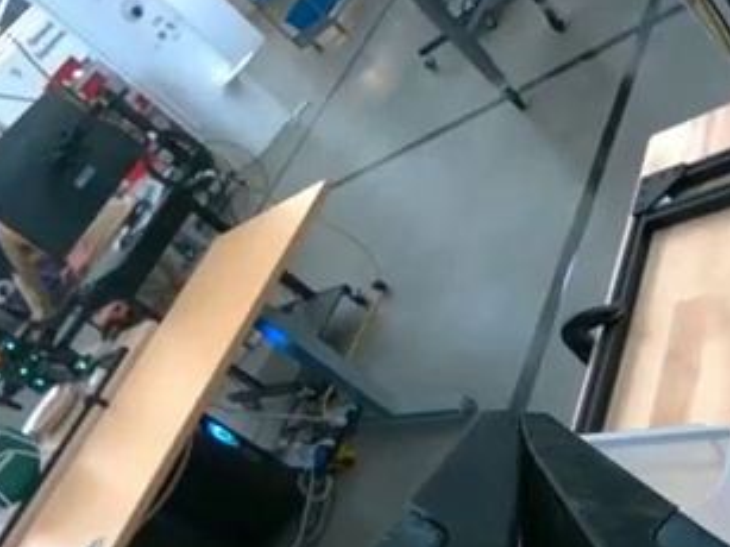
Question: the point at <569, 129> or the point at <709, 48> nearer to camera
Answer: the point at <709, 48>

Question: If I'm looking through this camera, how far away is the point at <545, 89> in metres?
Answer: around 3.36 metres

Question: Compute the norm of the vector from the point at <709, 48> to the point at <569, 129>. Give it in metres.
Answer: around 0.60 metres

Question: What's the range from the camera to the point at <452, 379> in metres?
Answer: around 2.53 metres

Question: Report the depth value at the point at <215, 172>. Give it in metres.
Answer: around 3.03 metres

